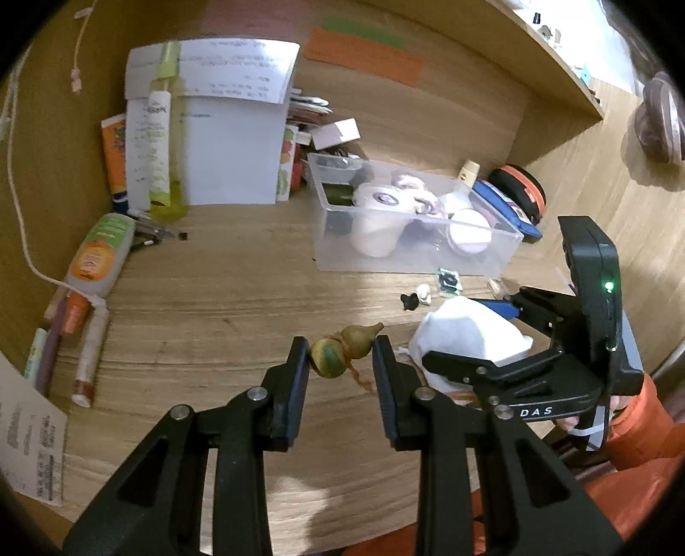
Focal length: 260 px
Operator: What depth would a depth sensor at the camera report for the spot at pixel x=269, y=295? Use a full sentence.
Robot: The distance between the lens and the spot at pixel x=269, y=295 is 22.0 centimetres.
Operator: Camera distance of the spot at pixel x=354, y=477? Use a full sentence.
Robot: The spot at pixel x=354, y=477 is at a depth of 12.3 centimetres.
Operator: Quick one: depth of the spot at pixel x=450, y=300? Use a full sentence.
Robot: The spot at pixel x=450, y=300 lies at roughly 20.3 centimetres from the camera.
